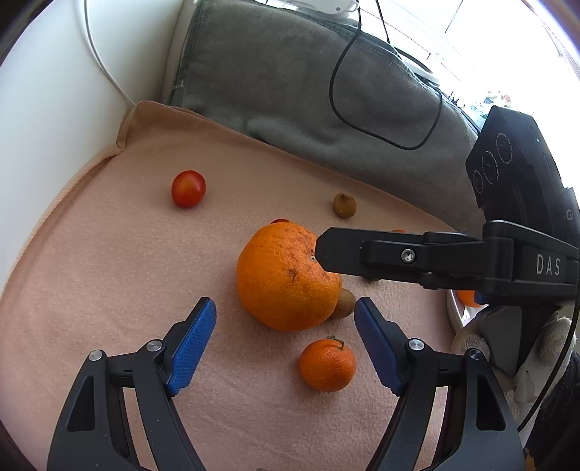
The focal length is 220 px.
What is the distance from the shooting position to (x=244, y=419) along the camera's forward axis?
96mm

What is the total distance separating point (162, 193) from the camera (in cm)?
17.8

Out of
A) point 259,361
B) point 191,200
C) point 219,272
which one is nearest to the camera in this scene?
point 259,361

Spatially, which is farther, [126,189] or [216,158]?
[216,158]

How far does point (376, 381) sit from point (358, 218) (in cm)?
18.8

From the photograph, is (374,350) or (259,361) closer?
(374,350)

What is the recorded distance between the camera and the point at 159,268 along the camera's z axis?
13.7cm

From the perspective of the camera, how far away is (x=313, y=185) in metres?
0.274

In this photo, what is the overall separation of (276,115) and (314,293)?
23.4 centimetres

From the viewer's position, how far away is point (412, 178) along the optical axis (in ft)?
0.918

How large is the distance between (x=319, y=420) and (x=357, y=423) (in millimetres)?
33

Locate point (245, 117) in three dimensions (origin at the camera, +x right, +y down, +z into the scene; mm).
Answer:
(-57, -155, 261)

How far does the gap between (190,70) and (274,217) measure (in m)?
0.220

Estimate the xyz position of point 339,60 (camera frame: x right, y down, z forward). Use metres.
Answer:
(0.054, -0.189, 0.183)

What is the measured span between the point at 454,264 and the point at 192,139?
27.5 cm

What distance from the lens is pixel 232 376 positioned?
0.112m

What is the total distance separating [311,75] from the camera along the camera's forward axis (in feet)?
0.691

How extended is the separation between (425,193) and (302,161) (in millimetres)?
199

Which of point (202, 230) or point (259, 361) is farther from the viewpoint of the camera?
point (202, 230)

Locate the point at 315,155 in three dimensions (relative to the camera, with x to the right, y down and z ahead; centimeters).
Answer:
(3.3, -10.4, 27.6)

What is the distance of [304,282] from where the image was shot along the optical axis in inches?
4.72

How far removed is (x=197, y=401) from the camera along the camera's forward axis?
9.3 centimetres

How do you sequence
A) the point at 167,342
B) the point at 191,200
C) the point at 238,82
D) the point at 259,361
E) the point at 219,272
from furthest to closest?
the point at 238,82, the point at 191,200, the point at 219,272, the point at 259,361, the point at 167,342
